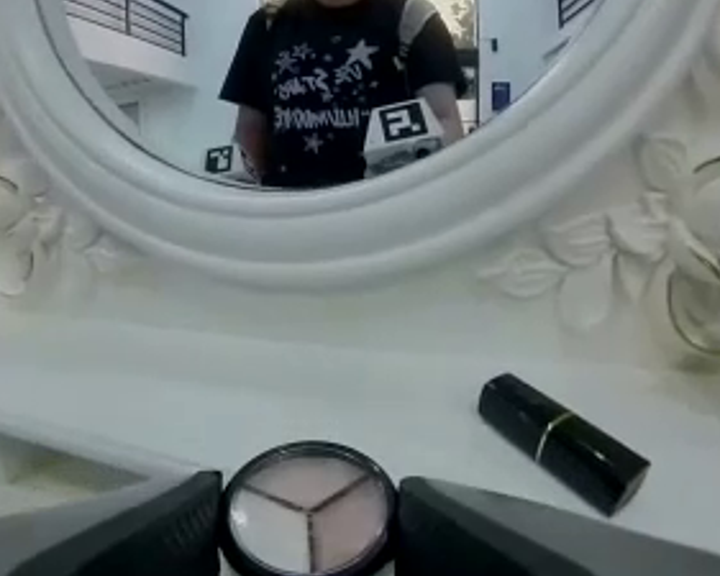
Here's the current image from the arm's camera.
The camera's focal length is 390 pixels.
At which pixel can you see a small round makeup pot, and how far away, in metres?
306,510, 0.090 meters
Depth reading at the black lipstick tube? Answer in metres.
0.136 meters
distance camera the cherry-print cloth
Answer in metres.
I'd need a view that shows the cherry-print cloth, and this one doesn't.
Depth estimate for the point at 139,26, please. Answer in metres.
3.646 meters
